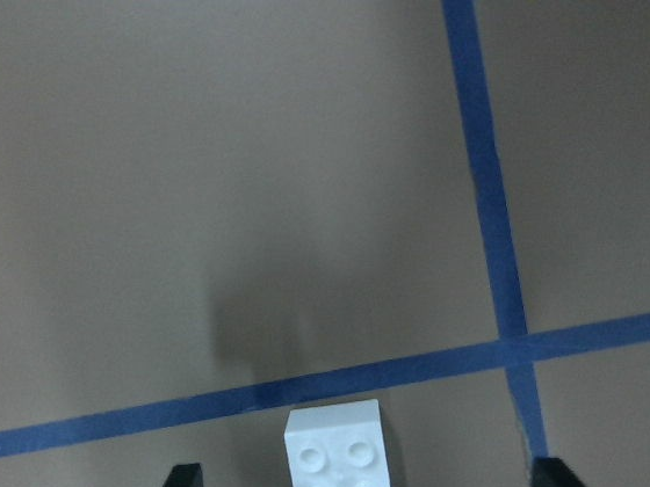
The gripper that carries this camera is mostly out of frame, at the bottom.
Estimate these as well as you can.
Q: How far is the fingertip position from the block?
A: 15 millimetres
